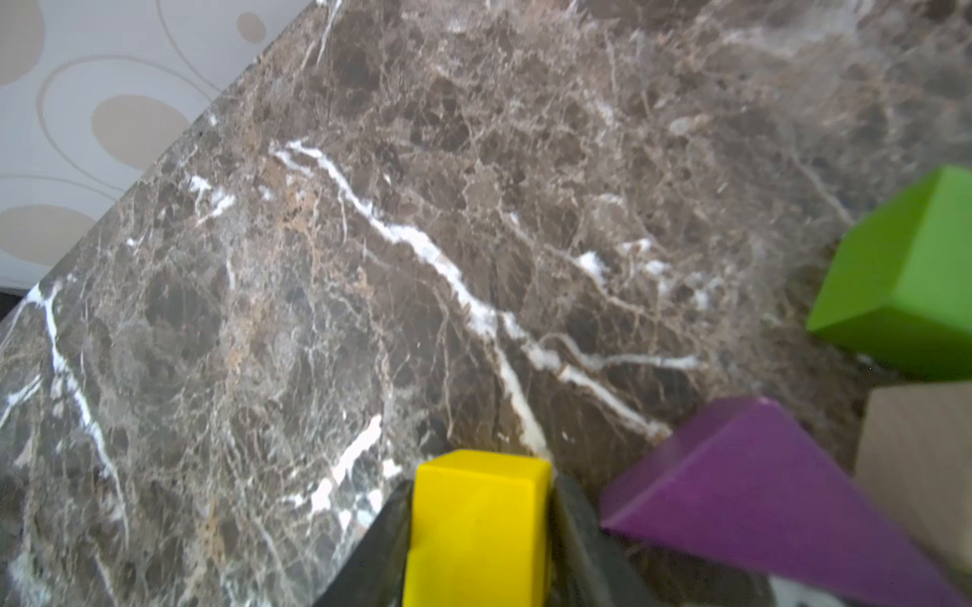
In the picture, if the yellow cube at (477, 530) slid a little to the left, would the sideways gap between the yellow cube at (477, 530) and the purple wedge at (735, 484) widen? Return JSON.
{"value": "yes"}
To stack the purple wedge at (735, 484) on top of the yellow cube at (477, 530), which way across the picture must the purple wedge at (735, 484) be moved, right or left? Return JSON.
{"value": "left"}
